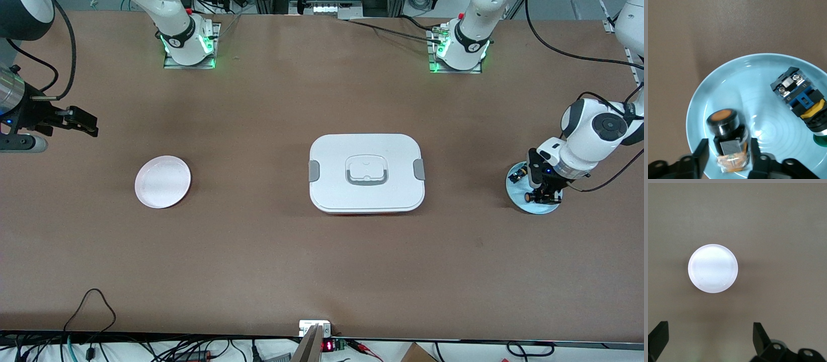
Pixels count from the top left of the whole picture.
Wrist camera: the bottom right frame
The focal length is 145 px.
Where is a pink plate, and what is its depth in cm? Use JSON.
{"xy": [713, 268], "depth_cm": 54.7}
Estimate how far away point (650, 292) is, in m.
0.556
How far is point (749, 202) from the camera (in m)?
0.505
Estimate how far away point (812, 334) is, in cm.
63.8
